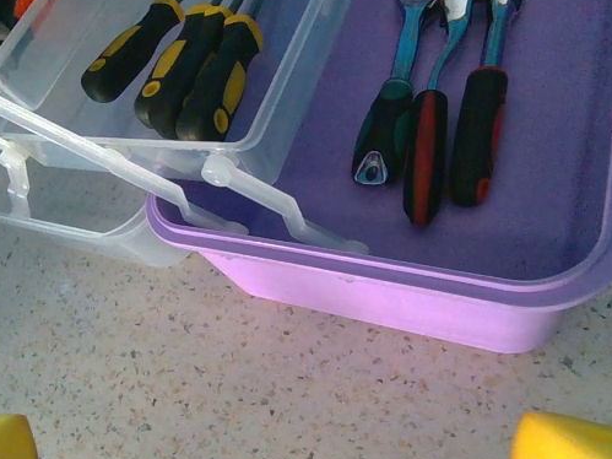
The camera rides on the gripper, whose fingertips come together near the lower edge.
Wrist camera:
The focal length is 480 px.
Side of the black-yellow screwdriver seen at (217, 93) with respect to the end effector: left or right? Left.
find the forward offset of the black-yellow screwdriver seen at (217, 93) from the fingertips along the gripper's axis 0.110m.
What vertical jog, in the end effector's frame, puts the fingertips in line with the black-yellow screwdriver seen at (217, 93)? 0.050m up.
